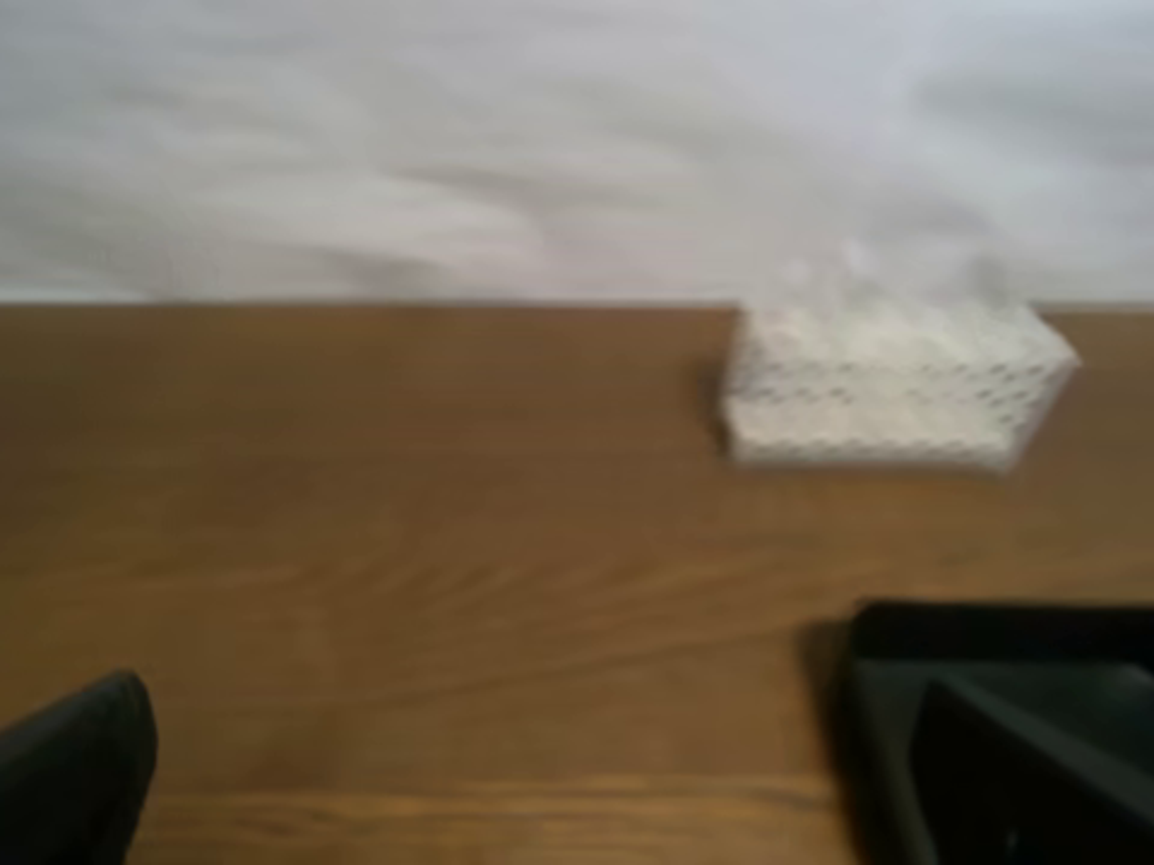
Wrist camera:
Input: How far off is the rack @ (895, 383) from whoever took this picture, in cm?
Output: The camera is 45 cm from the rack @ (895, 383).
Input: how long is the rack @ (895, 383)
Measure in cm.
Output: It comes to about 20 cm.
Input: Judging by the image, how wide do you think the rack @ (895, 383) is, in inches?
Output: I'd put it at 4 in.
